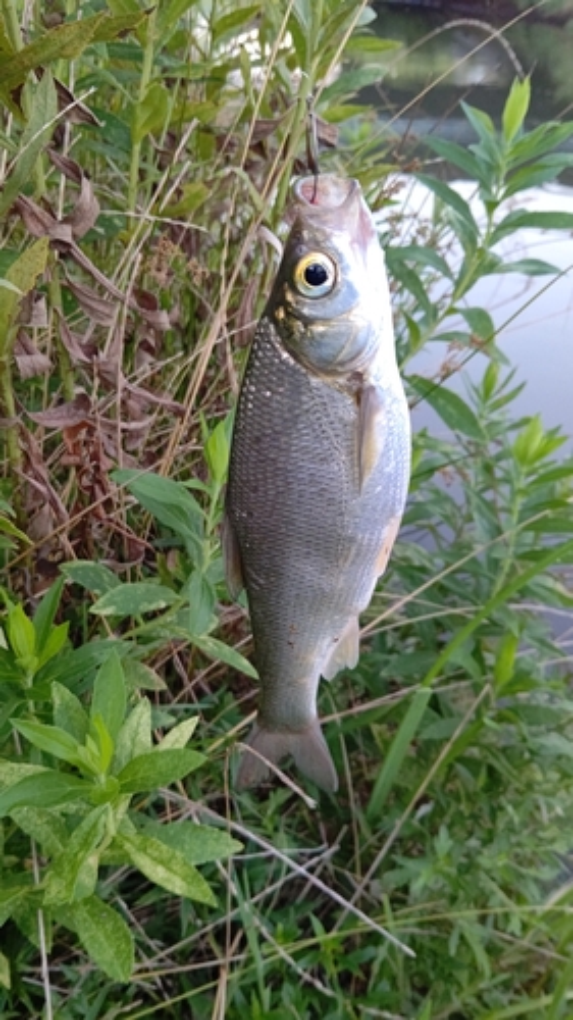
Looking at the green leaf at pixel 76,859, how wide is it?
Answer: 1.5 centimeters
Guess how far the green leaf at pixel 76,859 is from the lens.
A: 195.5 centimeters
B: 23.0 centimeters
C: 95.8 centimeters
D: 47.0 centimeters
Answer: D
